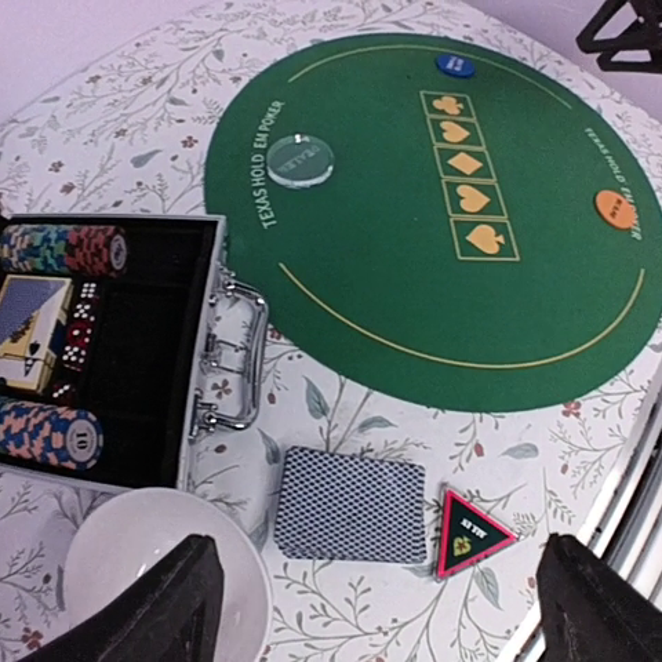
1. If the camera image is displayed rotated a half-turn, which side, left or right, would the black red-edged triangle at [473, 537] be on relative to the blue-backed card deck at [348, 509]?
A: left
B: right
A
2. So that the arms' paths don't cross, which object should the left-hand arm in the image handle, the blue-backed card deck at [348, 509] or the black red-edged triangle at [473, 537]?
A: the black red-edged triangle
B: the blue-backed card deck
B
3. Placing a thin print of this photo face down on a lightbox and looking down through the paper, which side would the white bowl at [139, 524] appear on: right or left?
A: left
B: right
B
